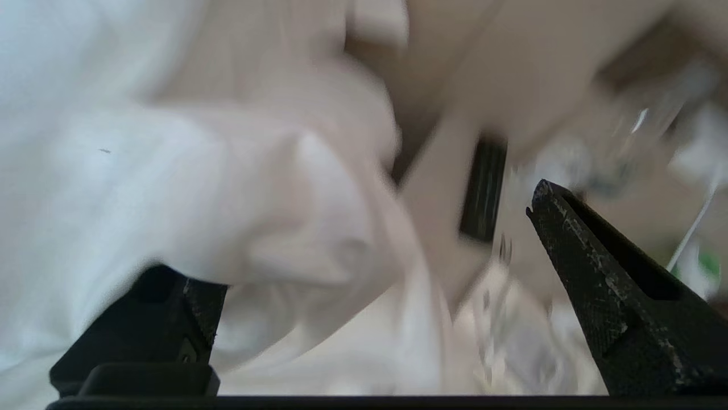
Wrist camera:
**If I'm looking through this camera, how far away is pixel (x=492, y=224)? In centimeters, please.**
approximately 46.7 cm

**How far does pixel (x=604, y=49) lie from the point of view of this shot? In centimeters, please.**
approximately 38.5 cm

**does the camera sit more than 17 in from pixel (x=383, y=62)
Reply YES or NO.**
YES

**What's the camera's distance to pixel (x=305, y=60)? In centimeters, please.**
approximately 38.2 cm

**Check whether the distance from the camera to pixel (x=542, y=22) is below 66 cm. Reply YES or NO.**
YES

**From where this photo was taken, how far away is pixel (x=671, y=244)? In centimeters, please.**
approximately 52.4 cm

